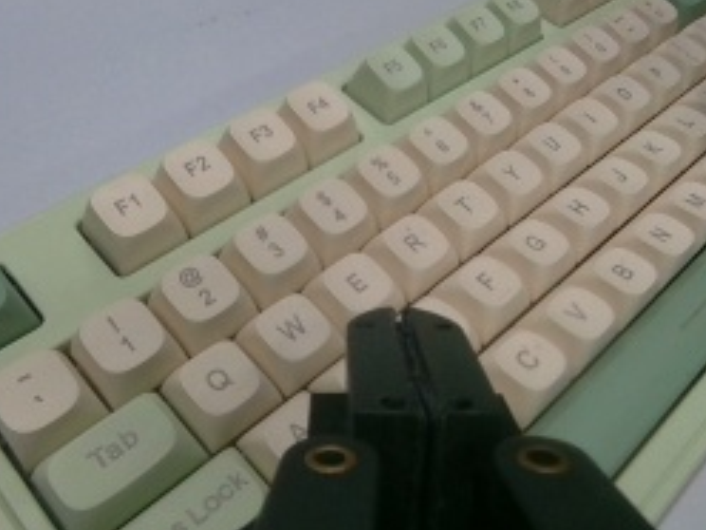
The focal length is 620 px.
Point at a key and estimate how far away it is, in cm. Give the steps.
Pixel: (41, 406)
Opposite edges: (10, 366), (67, 441)
Size in the image = sqrt((67 - 10)^2 + (441 - 366)^2) = 94 px
Actual size: about 1.8 cm
Depth = focal length * actual size / size in the image = 620 * 1.8 / 94 = 11.9 cm
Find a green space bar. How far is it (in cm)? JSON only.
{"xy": [619, 397], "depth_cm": 13.0}
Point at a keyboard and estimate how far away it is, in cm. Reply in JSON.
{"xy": [519, 178], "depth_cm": 16.2}
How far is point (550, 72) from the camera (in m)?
0.185
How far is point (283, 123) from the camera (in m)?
0.157
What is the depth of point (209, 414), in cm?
11.8
